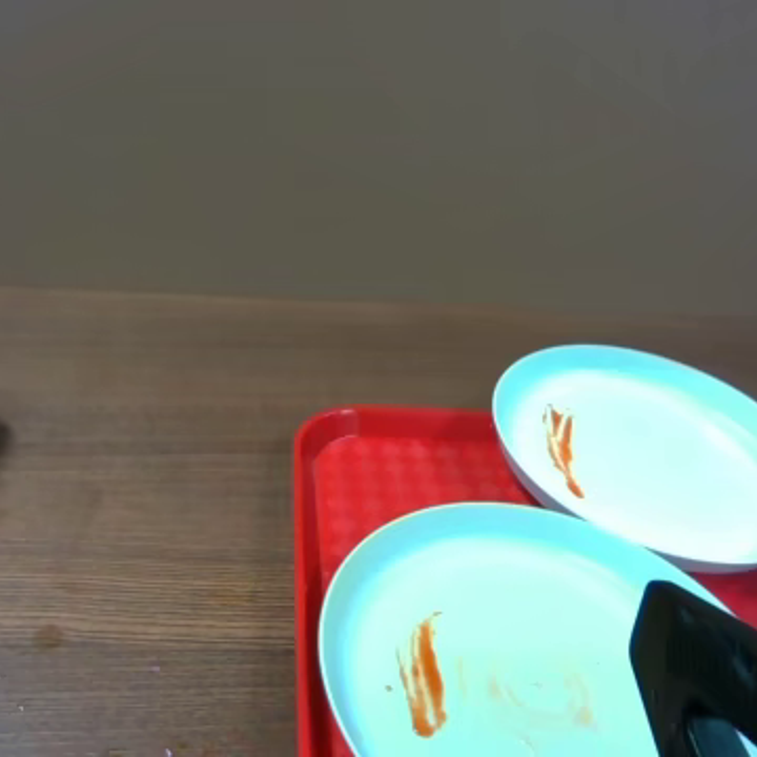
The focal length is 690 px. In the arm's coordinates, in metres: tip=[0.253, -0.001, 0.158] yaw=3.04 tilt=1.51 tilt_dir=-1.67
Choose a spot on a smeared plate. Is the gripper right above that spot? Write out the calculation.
Smeared plate: pixel (694, 474)
Where the gripper would land: below the image
Error right in the image ~ 0.247 m
Error up in the image ~ 0.258 m
Image right, in the arm's axes = (cos(yaw), sin(yaw)) = (cos(3.04), sin(3.04)) = (-0.995, 0.101)
Image up, in the arm's axes = (-sin(yaw), cos(yaw)) = (-0.101, -0.995)
Move = error right * image right + error up * image up = 0.247 * (-0.995, 0.101) + 0.258 * (-0.101, -0.995) = (-0.272, -0.232) m
New position = tip + move = (0.253, -0.001) + (-0.272, -0.232) = (-0.019, -0.233) m
Distance to move = sqrt((-0.272)**2 + (-0.232)**2) = 0.358 m
Lined up (within 0.02 m)? 0.358 >= 0.02, so no
